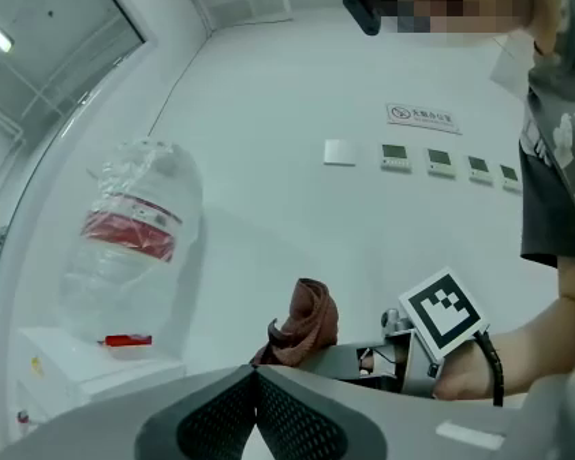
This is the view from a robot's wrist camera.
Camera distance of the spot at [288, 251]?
48.0 cm

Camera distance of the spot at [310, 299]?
20.3 cm

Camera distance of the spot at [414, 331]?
15.6 cm

